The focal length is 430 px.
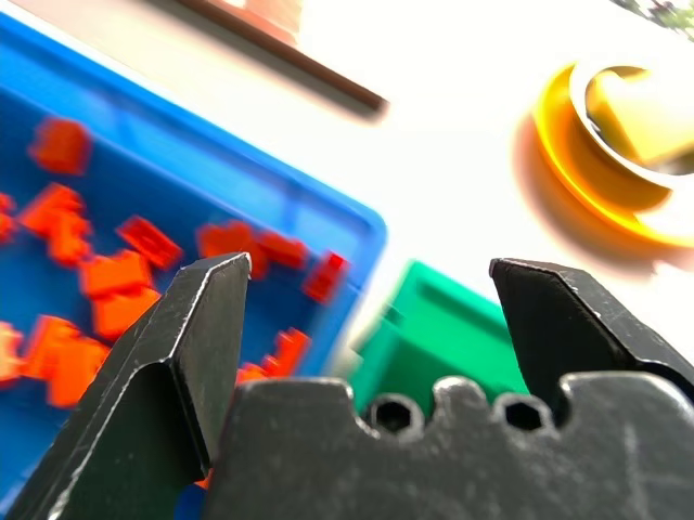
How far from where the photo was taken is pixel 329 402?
0.053 meters

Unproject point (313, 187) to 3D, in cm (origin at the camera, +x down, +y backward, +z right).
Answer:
(-3.9, -23.1, -1.5)

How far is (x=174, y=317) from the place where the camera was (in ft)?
0.215

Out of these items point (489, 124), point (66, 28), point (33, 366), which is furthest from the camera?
point (489, 124)

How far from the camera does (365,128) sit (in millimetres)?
323

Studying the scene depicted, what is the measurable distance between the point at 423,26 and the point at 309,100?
16.4cm

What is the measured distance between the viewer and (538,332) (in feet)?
0.277

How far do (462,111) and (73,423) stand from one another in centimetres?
36.6

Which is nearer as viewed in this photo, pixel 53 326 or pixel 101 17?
pixel 53 326

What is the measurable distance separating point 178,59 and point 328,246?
0.596 feet

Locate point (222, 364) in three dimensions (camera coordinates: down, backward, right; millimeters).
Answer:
(19, -78, -22)

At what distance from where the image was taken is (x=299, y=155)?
0.294m

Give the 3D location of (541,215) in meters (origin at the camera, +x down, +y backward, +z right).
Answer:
(-0.035, -0.328, 0.154)

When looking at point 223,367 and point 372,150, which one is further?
point 372,150

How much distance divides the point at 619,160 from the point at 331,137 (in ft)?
0.762

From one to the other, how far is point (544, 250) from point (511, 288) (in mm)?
246

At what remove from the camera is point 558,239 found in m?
0.320

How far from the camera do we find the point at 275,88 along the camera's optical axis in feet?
1.046

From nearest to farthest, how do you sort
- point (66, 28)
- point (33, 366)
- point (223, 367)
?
point (223, 367)
point (33, 366)
point (66, 28)

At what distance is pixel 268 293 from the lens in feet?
0.786

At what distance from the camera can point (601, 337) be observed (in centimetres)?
6.4

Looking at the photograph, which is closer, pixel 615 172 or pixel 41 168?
pixel 41 168

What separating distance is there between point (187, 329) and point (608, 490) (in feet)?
0.182
